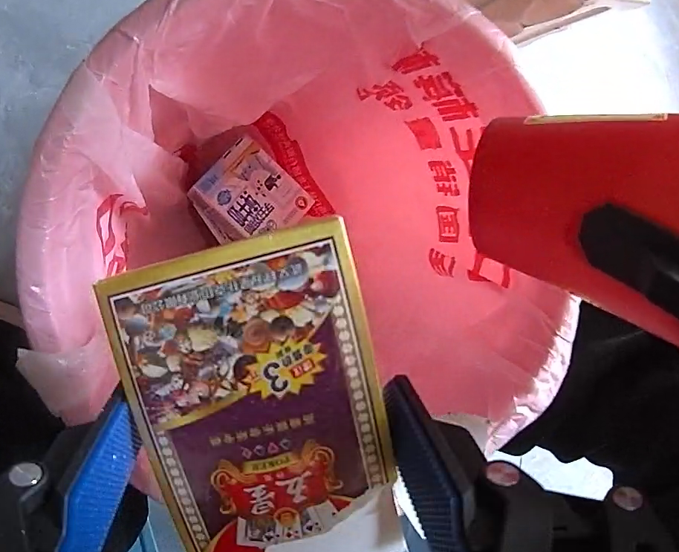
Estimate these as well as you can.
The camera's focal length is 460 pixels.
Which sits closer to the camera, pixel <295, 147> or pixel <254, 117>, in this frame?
pixel <254, 117>
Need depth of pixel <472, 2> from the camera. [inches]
12.2 inches
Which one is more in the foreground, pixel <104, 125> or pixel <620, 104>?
pixel <104, 125>
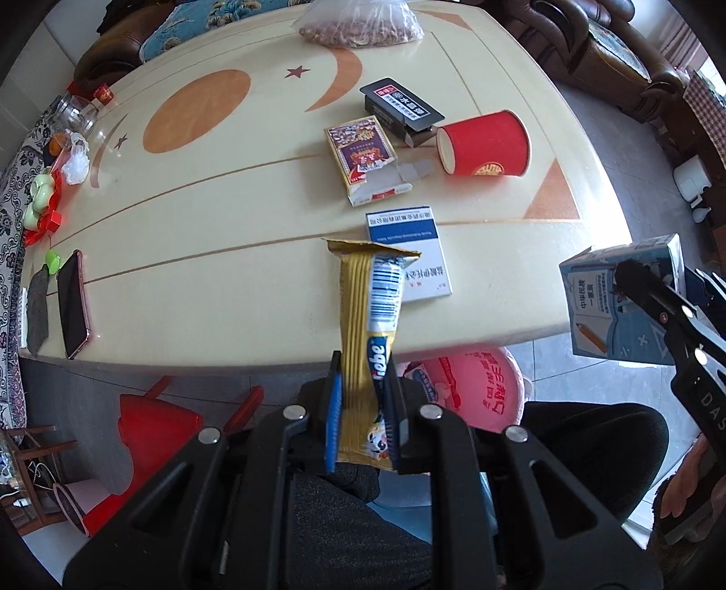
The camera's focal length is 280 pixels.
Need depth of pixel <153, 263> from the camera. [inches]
10.4 inches
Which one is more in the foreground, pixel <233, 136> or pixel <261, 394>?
pixel <233, 136>
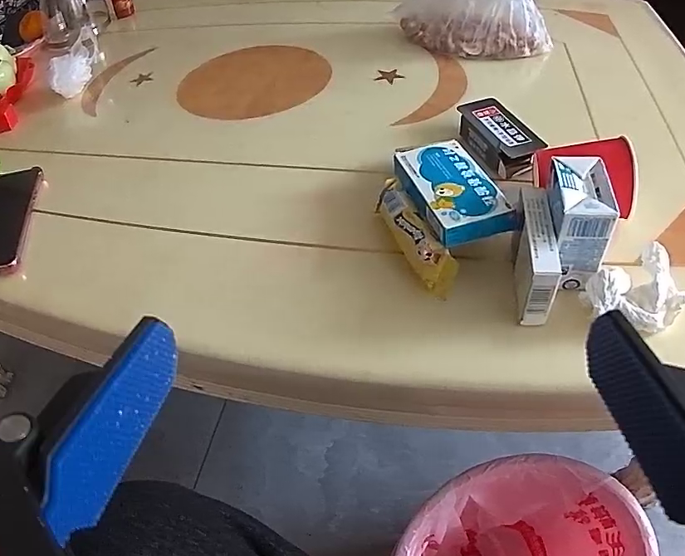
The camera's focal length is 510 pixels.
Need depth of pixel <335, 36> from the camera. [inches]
27.3 inches
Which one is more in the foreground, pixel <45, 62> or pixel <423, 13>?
pixel <423, 13>
